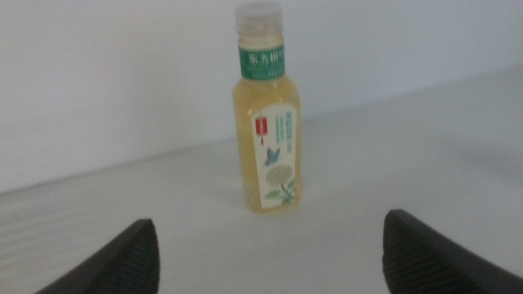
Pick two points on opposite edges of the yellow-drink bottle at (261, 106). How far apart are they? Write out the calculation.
Real size ≈ 6.1 cm
Endpoints: (233, 110), (299, 102)
Size in the image = √((299 − 233)² + (110 − 102)²) = 66 px
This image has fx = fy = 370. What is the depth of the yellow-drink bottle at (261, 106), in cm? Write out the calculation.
Distance from the camera = focal length × real size / size in the image = 370 × 6.1 / 66 = 34.2 cm
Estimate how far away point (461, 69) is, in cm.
60.4
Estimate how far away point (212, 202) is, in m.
0.43
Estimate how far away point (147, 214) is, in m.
0.42
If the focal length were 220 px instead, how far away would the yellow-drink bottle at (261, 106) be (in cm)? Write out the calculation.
Distance from the camera = focal length × real size / size in the image = 220 × 6.1 / 66 = 20.3 cm
